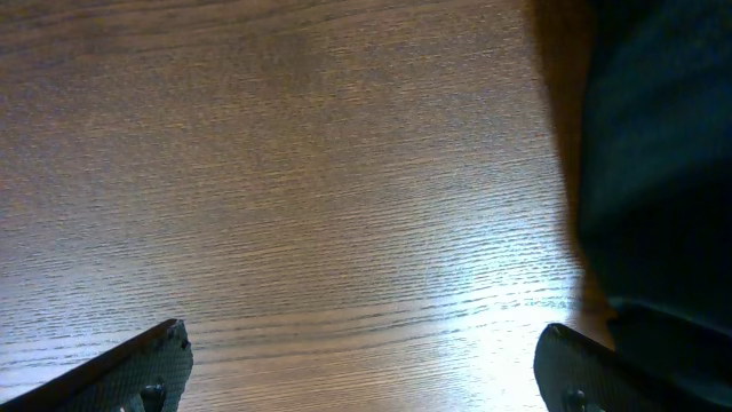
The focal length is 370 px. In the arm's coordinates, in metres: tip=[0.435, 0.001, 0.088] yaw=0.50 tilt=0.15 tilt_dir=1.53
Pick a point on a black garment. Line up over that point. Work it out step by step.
Black garment: pixel (657, 121)
Spot straight below the gripper: (348, 215)
Gap right in the image ≈ 0.124 m
Gap up in the image ≈ 0.051 m
Image right, in the arm's axes = (cos(yaw), sin(yaw)) = (cos(0.50), sin(0.50)) = (0.878, 0.479)
Image up, in the arm's axes = (-sin(yaw), cos(yaw)) = (-0.479, 0.878)
Move = gap right × image right + gap up × image up = 0.124 × (0.878, 0.479) + 0.051 × (-0.479, 0.878) = (0.084, 0.104) m
Goal = tip + move = (0.435, 0.001) + (0.084, 0.104) = (0.519, 0.105) m
Distance to move = √(0.084² + 0.104²) = 0.134 m
Lined up before moving (within 0.02 m)? 0.134 ≥ 0.02, so no
